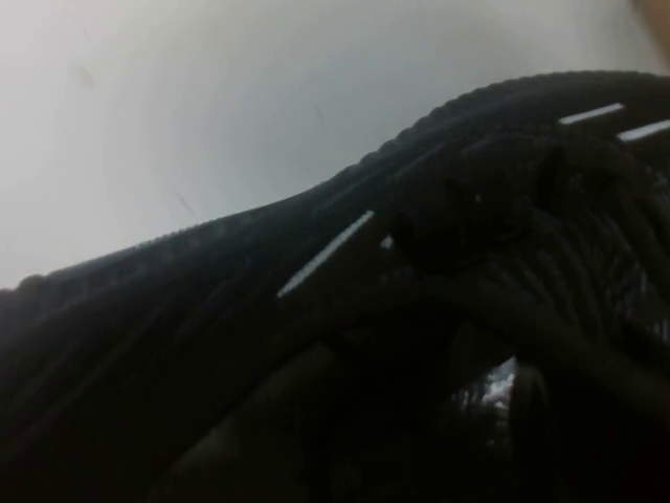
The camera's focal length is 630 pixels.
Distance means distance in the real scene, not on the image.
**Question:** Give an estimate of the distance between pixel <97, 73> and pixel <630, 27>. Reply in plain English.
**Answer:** 253 mm or so.

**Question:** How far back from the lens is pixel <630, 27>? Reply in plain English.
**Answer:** Depth: 286 mm.

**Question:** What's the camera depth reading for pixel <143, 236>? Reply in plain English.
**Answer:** 312 mm, roughly.

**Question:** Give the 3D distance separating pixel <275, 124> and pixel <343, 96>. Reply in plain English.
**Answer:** It's about 35 mm.

